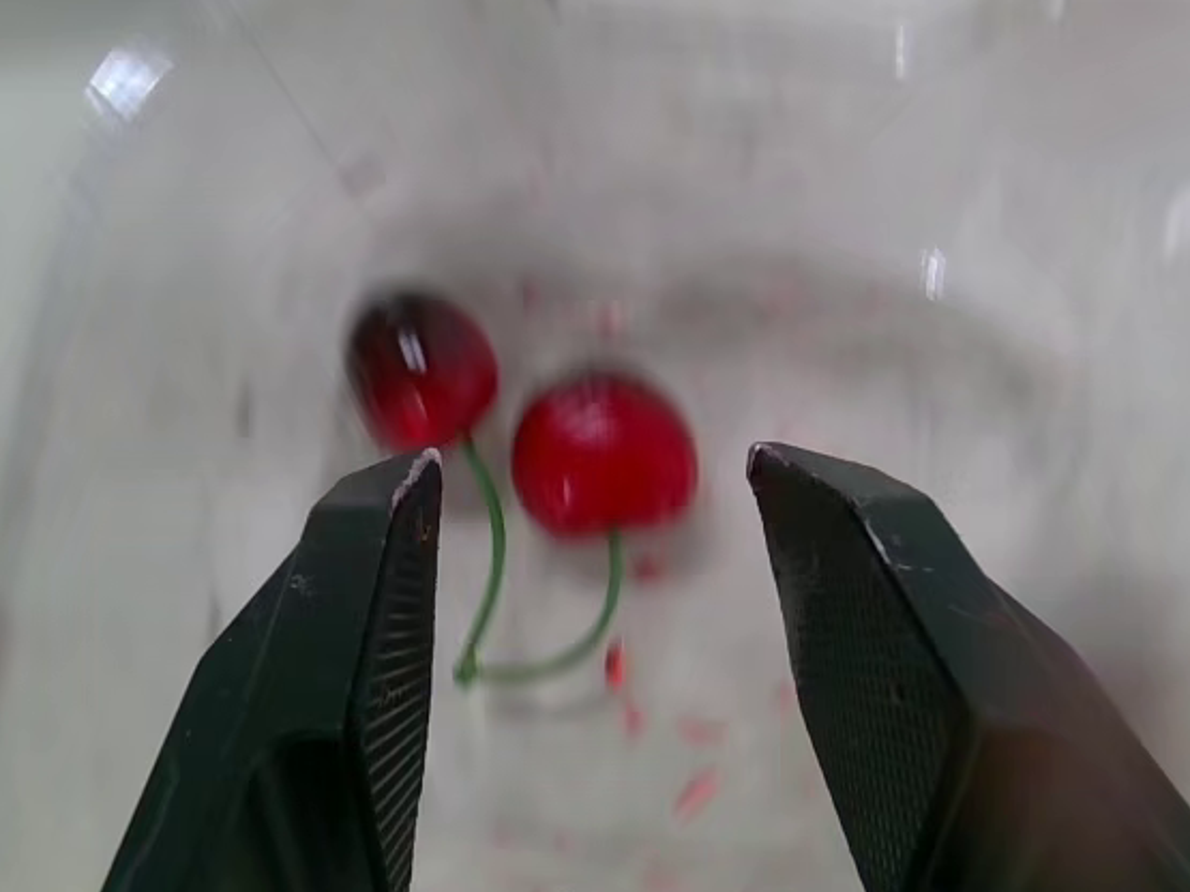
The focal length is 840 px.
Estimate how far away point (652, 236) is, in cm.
15.4
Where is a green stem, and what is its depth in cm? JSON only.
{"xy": [492, 672], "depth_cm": 14.6}
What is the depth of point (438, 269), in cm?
15.6
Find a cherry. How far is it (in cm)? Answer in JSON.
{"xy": [421, 361], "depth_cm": 14.2}
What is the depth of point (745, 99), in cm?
15.9
